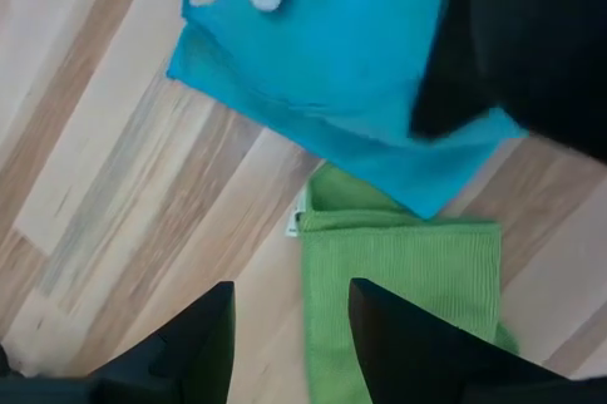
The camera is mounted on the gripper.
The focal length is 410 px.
Operator: Does the blue towel at (314,65) appear on the right-hand side relative to the gripper?
Robot: yes
Operator: Does the green towel at (430,259) appear on the right-hand side relative to the gripper?
Robot: yes
Operator: Still short of the green towel at (430,259) after the jaws advance 9 centimeters straight ahead?
Robot: yes
Operator: Along the gripper's pointing direction, would the blue towel at (314,65) lie beyond a 30 centimeters advance?
Robot: no
Operator: in gripper-cam coordinates, is the blue towel at (314,65) an up move or a down move?
Robot: up
